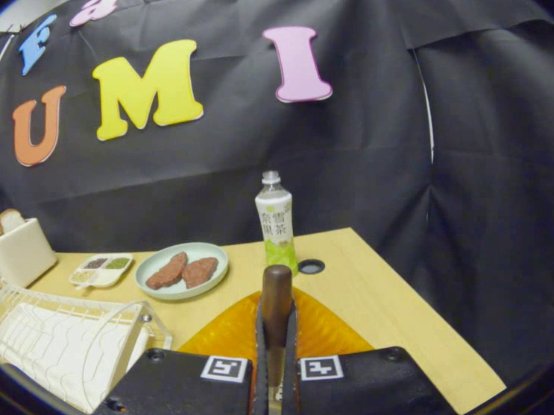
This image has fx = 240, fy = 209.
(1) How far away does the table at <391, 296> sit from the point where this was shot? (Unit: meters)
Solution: Roughly 0.310 m.
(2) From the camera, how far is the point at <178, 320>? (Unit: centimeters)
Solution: It's 31.4 cm away.
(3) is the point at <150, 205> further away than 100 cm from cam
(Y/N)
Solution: N
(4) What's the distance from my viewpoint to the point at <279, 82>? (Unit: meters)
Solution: Around 0.553 m.
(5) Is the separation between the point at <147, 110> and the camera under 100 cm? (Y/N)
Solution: Y
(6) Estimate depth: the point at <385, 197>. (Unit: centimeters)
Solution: Close to 67.1 cm.
